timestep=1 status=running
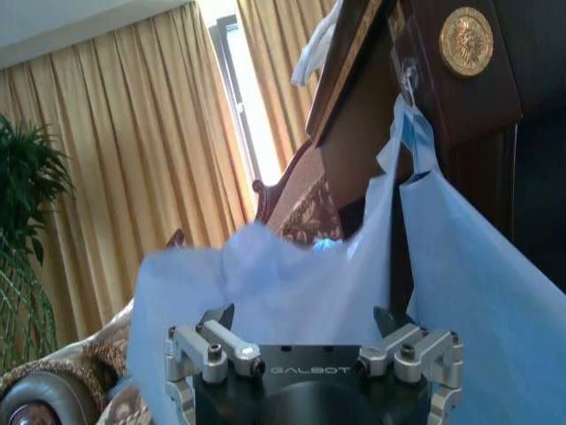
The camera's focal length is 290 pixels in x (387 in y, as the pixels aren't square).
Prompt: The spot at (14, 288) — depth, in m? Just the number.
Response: 1.97

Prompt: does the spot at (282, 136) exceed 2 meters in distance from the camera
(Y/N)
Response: Y

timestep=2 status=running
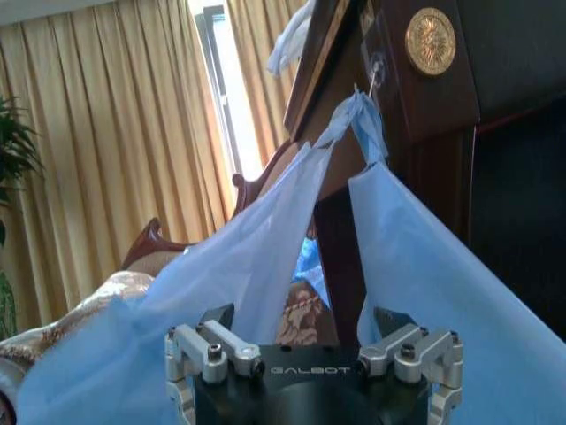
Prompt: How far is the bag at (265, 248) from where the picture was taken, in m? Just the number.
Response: 0.25

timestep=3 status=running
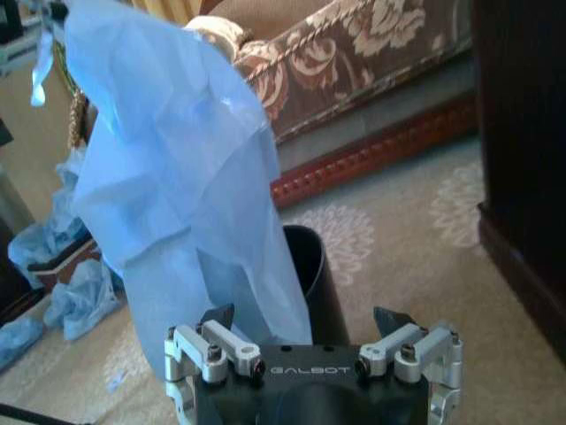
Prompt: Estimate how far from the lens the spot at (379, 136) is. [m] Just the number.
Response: 0.91

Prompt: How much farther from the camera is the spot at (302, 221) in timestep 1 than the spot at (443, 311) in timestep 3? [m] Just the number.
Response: 1.06

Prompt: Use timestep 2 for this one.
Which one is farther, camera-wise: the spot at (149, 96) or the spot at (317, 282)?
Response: spot at (149, 96)

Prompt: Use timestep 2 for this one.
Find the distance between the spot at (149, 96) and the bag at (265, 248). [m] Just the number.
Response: 2.52

